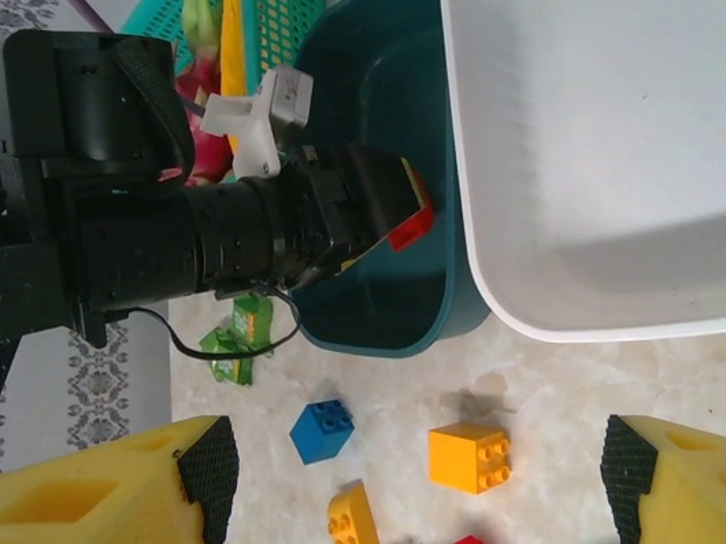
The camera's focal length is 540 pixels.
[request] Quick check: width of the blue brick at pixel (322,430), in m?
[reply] approximately 0.049m
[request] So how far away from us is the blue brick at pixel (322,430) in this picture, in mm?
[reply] approximately 423mm
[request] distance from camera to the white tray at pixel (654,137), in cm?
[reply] approximately 28.5cm
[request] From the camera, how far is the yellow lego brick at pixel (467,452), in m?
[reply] approximately 0.320m
